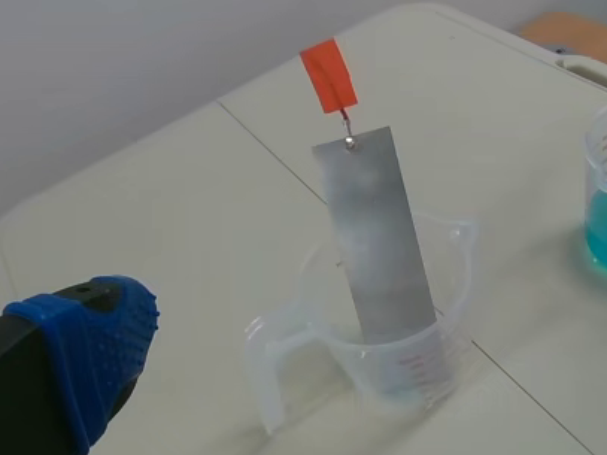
(1) How far is the spot at pixel x=154, y=258 from where the picture was taken? Answer in a sentence.
Solution: The depth is 49.6 centimetres.
(2) For this photo, is the spot at pixel x=500, y=249 or the spot at pixel x=91, y=275 closer to the camera? Tell me briefly.
Solution: The spot at pixel x=500, y=249, by the look of it.
(3) Tell me which of the spot at pixel x=536, y=284 and the spot at pixel x=33, y=114 sits nearer to the lens. Tell me briefly.
Solution: The spot at pixel x=536, y=284, by the look of it.
(4) How far does the camera sit from the spot at pixel x=483, y=191? Tell me briefly.
Solution: Maybe 45.4 centimetres.
(5) The spot at pixel x=536, y=284 from the spot at pixel x=33, y=114, distance? Tell me briefly.
Solution: ~59.0 centimetres
(6) If I'm looking through this camera, how far away is the spot at pixel x=276, y=260? Tell me briefly.
Solution: Approximately 46.0 centimetres.
